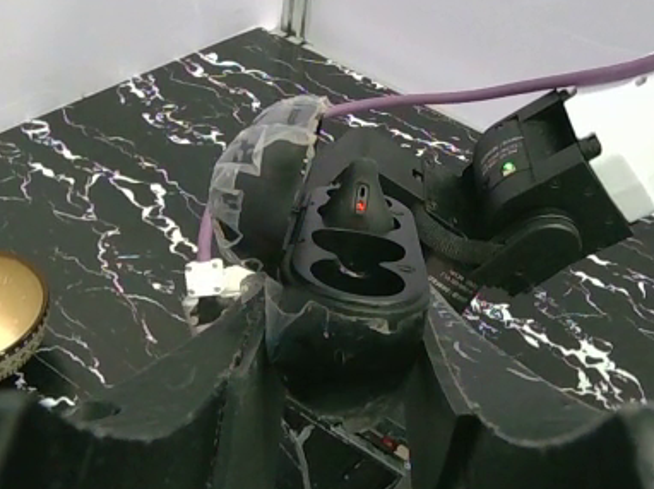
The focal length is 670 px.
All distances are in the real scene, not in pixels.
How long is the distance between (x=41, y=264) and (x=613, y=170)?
0.47 m

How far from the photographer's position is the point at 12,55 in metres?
0.68

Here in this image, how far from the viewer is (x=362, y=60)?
939 millimetres

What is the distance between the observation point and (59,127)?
0.73 meters

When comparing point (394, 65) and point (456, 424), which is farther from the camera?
point (394, 65)

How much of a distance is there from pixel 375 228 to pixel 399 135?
68.9 centimetres

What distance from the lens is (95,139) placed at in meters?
0.72

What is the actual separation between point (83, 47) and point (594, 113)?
0.61 metres

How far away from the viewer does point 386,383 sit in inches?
4.19

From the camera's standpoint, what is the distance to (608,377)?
56.6cm

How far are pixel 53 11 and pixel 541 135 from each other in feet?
1.84

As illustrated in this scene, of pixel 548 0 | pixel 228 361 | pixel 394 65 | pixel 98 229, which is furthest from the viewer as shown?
pixel 394 65

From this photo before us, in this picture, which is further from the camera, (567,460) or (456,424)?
(456,424)

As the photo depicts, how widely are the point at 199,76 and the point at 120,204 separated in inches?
10.26

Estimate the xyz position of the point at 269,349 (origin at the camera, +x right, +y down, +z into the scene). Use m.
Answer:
(-0.009, 0.016, 0.107)

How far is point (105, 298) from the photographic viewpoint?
56.5 centimetres

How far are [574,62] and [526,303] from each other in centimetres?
33.7

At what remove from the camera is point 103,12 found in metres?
0.74

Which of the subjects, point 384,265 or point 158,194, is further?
point 158,194

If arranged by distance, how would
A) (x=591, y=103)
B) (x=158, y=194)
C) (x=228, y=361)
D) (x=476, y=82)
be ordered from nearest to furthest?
1. (x=228, y=361)
2. (x=591, y=103)
3. (x=158, y=194)
4. (x=476, y=82)

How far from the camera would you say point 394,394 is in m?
0.11

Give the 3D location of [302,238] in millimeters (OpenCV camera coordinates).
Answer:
(-4, -1, 111)

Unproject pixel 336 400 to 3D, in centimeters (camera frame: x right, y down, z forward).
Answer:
(0.2, 2.5, 10.7)
